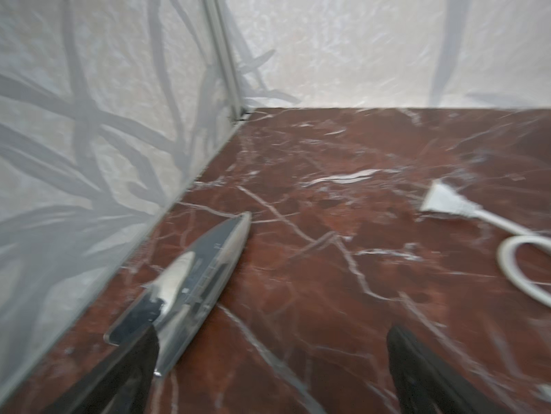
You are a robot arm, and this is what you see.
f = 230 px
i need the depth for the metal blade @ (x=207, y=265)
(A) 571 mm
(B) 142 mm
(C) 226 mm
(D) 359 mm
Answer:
C
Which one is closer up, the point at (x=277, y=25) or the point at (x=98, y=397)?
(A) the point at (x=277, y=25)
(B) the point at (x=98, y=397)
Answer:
B
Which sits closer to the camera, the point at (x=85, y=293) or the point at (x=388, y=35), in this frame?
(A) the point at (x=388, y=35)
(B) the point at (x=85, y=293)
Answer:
B
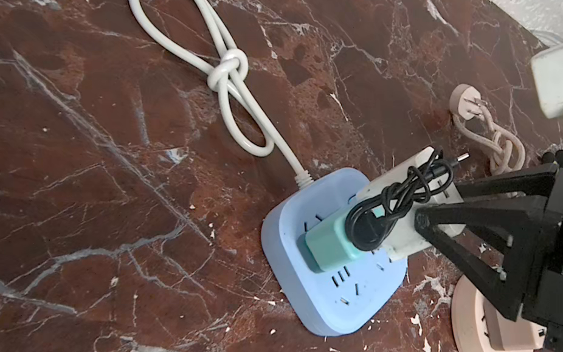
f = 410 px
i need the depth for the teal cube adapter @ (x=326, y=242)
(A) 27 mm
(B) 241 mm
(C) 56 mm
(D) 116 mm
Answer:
B
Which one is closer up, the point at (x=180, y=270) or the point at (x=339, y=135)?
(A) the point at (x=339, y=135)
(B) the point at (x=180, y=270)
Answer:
B
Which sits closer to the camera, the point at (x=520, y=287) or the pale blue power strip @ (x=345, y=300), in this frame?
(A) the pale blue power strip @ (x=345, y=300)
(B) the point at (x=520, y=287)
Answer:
B
